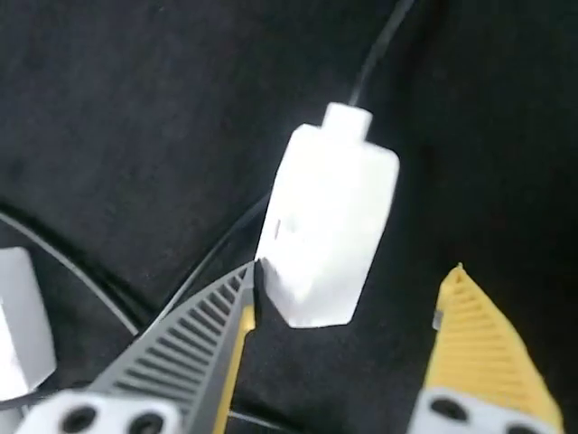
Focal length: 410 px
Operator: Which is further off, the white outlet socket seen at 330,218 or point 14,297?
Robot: That's point 14,297.
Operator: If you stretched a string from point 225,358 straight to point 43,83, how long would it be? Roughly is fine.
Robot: Around 11 cm, point to point.
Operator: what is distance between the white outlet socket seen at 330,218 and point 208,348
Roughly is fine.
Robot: Approximately 4 cm.
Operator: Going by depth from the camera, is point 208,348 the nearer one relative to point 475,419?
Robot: No
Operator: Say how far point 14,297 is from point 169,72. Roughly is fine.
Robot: The distance is about 10 cm.
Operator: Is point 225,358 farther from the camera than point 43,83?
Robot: No
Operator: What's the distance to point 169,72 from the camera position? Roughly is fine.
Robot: Close to 13 cm.
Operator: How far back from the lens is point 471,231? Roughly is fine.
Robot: Roughly 13 cm.
